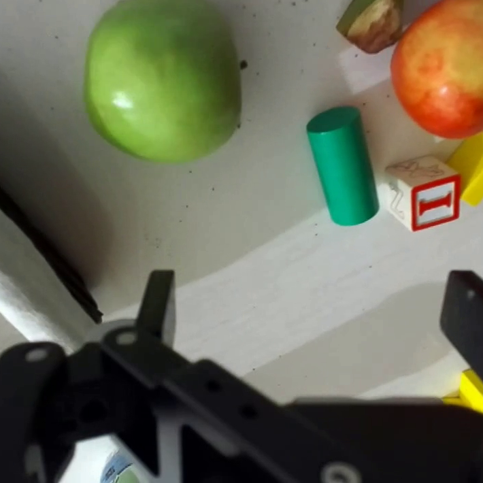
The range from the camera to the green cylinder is 10 inches.
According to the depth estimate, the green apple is 8 inches from the camera.
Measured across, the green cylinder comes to 1 inch.
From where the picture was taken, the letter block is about 11 inches away.
